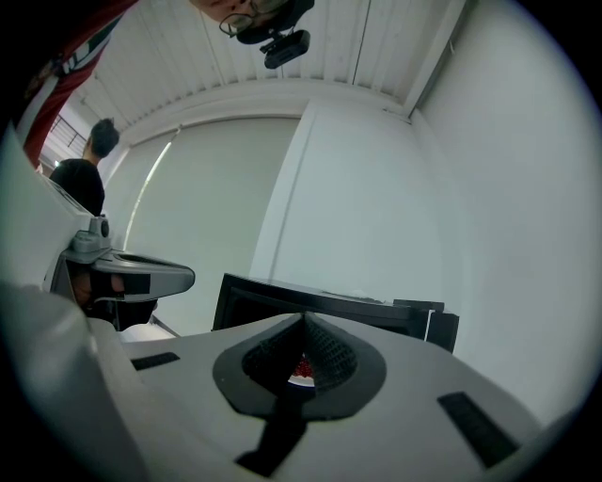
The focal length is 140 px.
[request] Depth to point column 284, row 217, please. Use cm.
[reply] The range from the camera to point column 284, row 217 is 76.7 cm.
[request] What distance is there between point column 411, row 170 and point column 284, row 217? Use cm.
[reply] The distance separating point column 411, row 170 and point column 284, row 217 is roughly 111.6 cm.
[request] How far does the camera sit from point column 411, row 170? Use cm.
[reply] From the lens, point column 411, row 170 is about 94.1 cm away.
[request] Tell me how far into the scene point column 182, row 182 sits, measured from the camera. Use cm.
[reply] Point column 182, row 182 is at a depth of 115.8 cm.
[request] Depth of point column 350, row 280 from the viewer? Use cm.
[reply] Relative to the camera, point column 350, row 280 sits at a depth of 65.4 cm.
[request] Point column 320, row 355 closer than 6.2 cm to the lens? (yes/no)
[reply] No.
